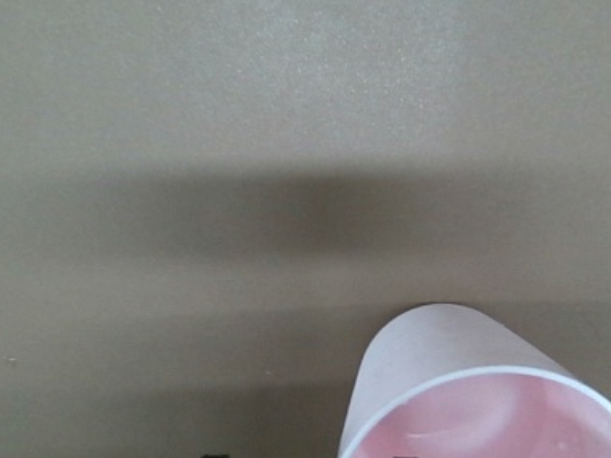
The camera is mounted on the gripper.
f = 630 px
[request] What is the Euclidean distance between the spot at (x=34, y=306) and the spot at (x=566, y=425)?
A: 10.1 inches B: 14.5 inches C: 7.0 inches D: 4.8 inches
[reply] C
[request] For the spot at (x=251, y=201) and the spot at (x=566, y=425), whose distance to the camera is larger?
A: the spot at (x=566, y=425) B: the spot at (x=251, y=201)
[reply] B
[request] Roughly how far is the spot at (x=365, y=397) from the spot at (x=254, y=291) in the actual scene?
A: 1.3 inches B: 2.7 inches
[reply] B
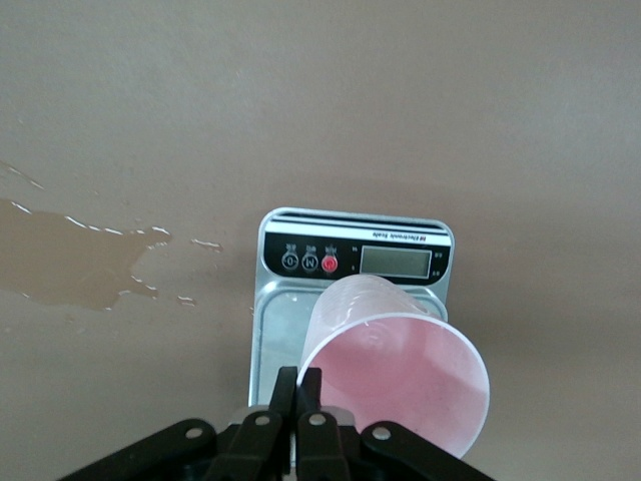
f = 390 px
[request] What is the Euclidean distance between the spot at (x=35, y=309) and the spot at (x=452, y=272)?
A: 4.3 inches B: 12.8 inches C: 7.4 inches D: 2.5 inches
[reply] B
[request] For the spot at (x=374, y=446) and the spot at (x=533, y=16), whose distance to the camera is larger?
A: the spot at (x=533, y=16) B: the spot at (x=374, y=446)
[reply] A
[request] Roughly how far is the spot at (x=183, y=159) from the spot at (x=533, y=16) in the actual scene?
A: 11.0 inches B: 20.8 inches
[reply] A
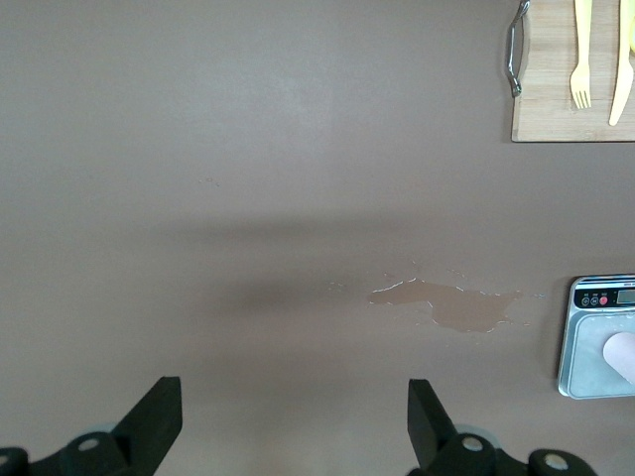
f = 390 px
[request] What is the Euclidean distance between the spot at (x=600, y=289) and the spot at (x=262, y=200)?
A: 9.8 inches B: 4.7 inches C: 20.5 inches
[reply] C
[request] For the spot at (x=100, y=360) and the spot at (x=428, y=442), whose distance to the camera is larger?
A: the spot at (x=428, y=442) B: the spot at (x=100, y=360)
[reply] B
[request] Roughly how far is the spot at (x=428, y=442) from the spot at (x=428, y=247) in the actual scene?
A: 7.0 inches B: 4.3 inches C: 18.0 inches D: 11.2 inches
[reply] C
